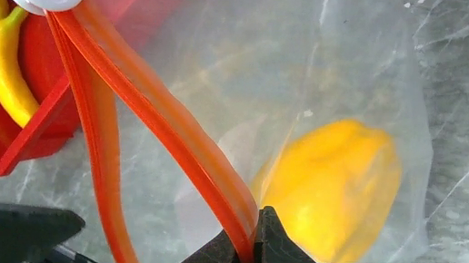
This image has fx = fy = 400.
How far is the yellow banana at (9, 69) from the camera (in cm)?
49.6
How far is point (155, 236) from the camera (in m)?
0.46
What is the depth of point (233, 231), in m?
0.11
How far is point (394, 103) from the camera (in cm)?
33.2
